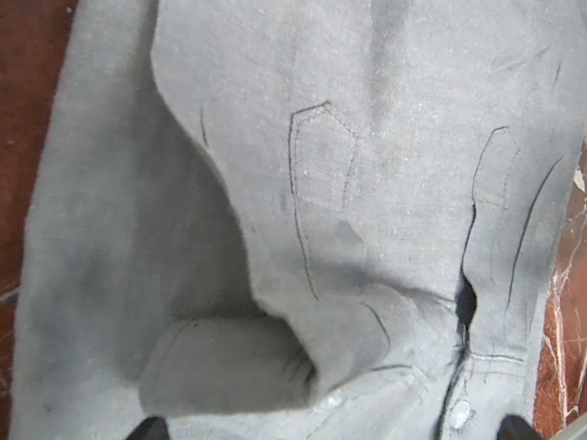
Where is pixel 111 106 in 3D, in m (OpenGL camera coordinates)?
(-0.046, 0.028, -0.121)

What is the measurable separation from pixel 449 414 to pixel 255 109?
146mm

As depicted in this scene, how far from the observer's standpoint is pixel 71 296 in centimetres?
12.5

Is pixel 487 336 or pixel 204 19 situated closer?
pixel 204 19

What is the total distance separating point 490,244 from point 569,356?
130mm

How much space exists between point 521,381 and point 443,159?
11.5cm

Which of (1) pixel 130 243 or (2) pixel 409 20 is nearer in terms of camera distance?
(1) pixel 130 243

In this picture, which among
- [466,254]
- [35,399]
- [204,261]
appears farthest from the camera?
[466,254]

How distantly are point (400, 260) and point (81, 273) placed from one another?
0.109m

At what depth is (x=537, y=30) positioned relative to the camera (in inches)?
7.98

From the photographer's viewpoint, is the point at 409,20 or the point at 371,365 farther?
the point at 409,20

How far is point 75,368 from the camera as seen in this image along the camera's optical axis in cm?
13.0

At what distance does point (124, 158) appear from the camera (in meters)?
0.125

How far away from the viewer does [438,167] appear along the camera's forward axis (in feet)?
0.598

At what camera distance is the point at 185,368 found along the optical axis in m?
0.127

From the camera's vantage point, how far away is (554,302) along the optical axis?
265 millimetres

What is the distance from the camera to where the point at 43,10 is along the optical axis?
117mm

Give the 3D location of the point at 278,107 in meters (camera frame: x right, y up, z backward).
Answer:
(-0.004, 0.034, -0.144)

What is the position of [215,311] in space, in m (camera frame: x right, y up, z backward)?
(-0.023, -0.026, -0.147)

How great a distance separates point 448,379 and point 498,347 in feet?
0.115

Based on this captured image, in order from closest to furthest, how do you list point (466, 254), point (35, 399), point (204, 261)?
point (35, 399) → point (204, 261) → point (466, 254)

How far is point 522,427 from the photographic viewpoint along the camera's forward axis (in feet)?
0.284

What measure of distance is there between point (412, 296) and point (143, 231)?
0.329 feet
